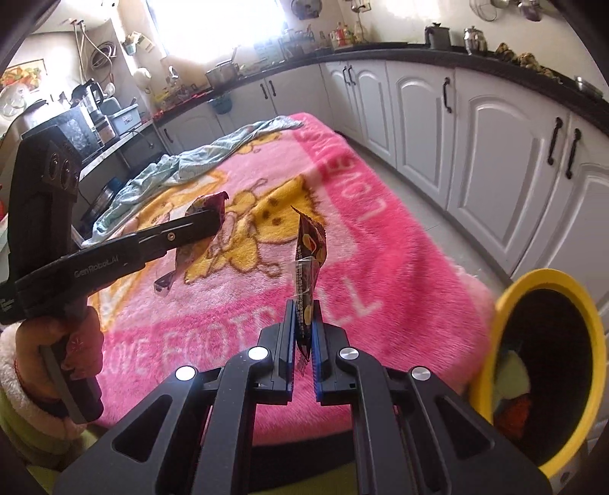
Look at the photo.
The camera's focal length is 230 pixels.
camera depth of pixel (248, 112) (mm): 1437
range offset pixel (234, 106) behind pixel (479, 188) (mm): 778
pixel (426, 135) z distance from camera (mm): 761
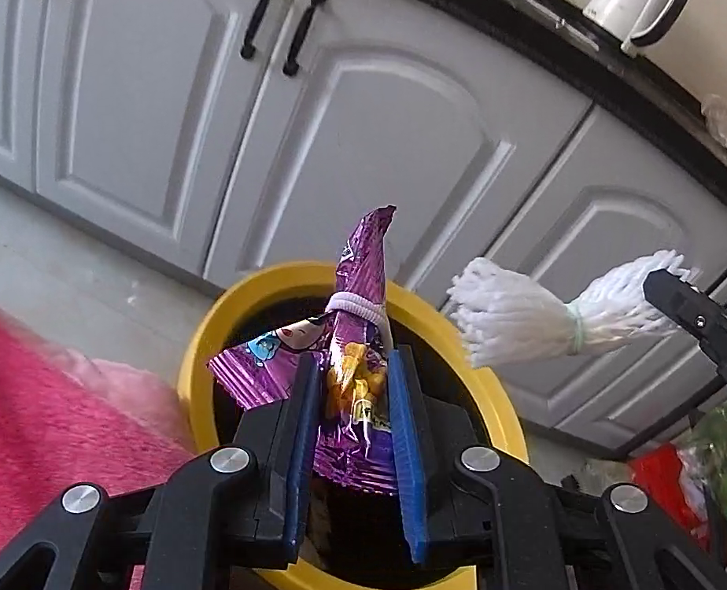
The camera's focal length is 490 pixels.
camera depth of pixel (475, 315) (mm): 203
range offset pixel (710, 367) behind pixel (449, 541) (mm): 721
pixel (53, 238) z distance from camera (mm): 867
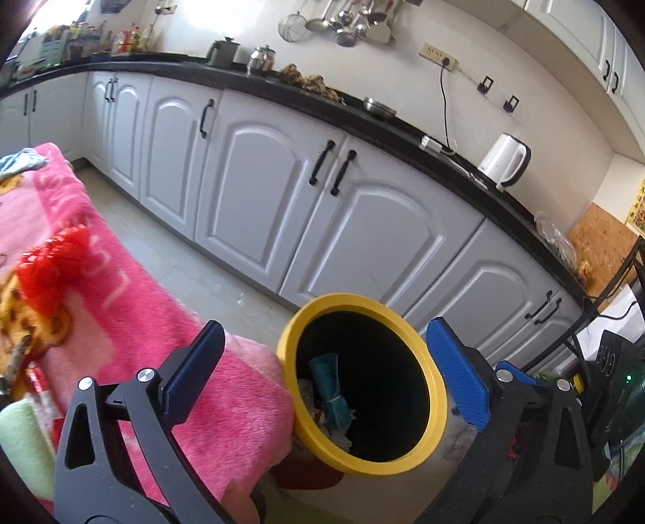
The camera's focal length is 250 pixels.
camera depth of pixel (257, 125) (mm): 589
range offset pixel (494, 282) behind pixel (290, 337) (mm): 312
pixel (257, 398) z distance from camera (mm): 179
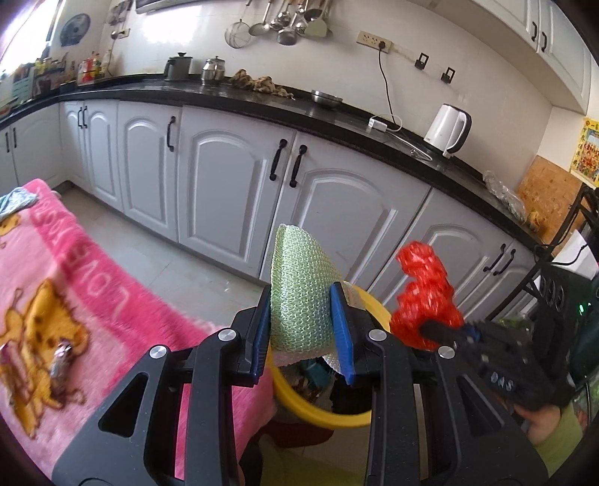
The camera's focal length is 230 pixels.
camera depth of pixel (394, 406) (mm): 44
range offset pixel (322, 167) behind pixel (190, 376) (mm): 537
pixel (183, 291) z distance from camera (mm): 874
